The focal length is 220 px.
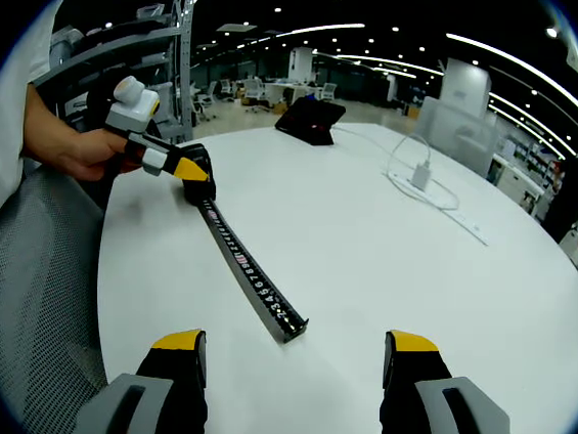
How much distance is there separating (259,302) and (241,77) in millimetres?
6257

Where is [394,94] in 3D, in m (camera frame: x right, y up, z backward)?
(2.883, 3.443, -4.813)

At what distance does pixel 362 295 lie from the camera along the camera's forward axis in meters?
0.21

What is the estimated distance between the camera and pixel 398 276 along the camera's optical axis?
235 millimetres

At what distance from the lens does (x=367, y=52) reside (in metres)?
4.52

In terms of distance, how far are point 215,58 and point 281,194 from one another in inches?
241.89

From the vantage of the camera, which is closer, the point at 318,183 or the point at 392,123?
the point at 318,183

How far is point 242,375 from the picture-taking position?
141 millimetres

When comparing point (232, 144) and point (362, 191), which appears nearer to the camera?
point (362, 191)

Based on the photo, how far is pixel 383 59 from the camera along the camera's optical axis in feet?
14.66

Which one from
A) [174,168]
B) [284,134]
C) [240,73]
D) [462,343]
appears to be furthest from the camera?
[240,73]

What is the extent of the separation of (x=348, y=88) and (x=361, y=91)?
38.4cm

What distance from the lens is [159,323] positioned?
166mm

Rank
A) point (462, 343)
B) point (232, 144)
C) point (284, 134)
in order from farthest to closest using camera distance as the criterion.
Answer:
1. point (284, 134)
2. point (232, 144)
3. point (462, 343)

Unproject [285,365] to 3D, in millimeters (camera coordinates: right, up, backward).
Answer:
(-3, -125, -152)

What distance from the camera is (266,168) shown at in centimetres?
43.7

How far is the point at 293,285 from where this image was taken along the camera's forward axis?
22.1 cm

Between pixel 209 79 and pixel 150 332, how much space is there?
6.24m

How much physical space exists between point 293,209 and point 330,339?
0.659ft

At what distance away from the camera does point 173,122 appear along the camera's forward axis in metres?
1.01

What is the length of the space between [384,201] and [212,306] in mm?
332

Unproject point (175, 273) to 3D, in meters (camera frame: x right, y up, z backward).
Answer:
(-0.130, -0.063, -0.218)

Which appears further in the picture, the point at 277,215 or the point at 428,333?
the point at 277,215
